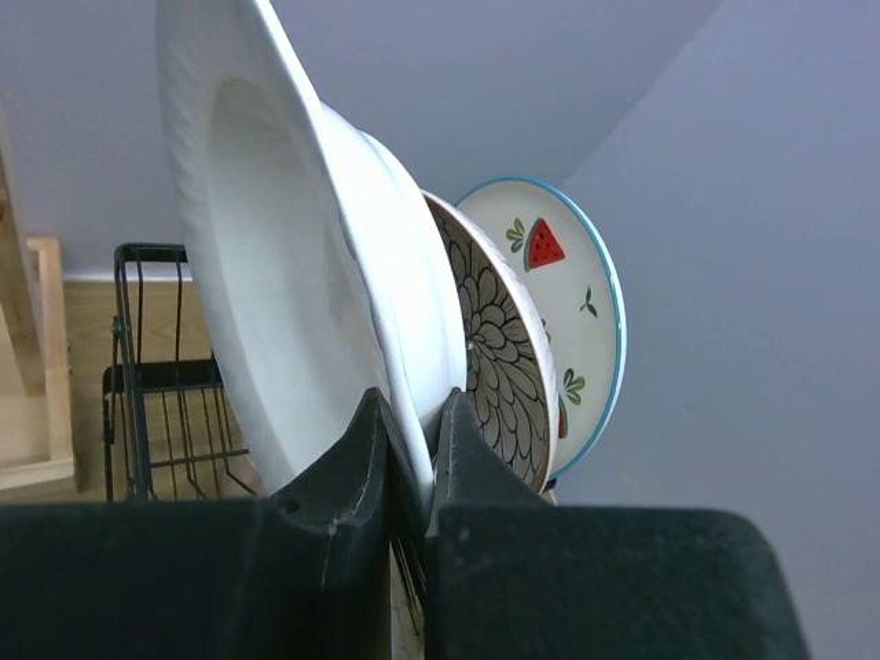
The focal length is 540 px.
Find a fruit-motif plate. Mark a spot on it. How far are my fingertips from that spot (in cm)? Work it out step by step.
Where the fingertips would meet: at (421, 404), depth ≈ 14.9 cm
Fruit-motif plate: at (547, 239), depth ≈ 34.2 cm
Forward = object depth - fingertip depth = 34.2 - 14.9 = 19.3 cm
Right of the fingertips ≈ 7.2 cm
Down from the fingertips ≈ -7.8 cm
Distance = √(forward² + right² + down²) = √(19.3² + 7.2² + (-7.8)²) = 22.0 cm
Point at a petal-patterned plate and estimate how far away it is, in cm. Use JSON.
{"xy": [512, 377], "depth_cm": 31.7}
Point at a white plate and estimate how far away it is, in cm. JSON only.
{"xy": [327, 299], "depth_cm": 21.2}
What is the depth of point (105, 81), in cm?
40.1
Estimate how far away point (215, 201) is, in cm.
21.2
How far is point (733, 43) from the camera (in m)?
0.51
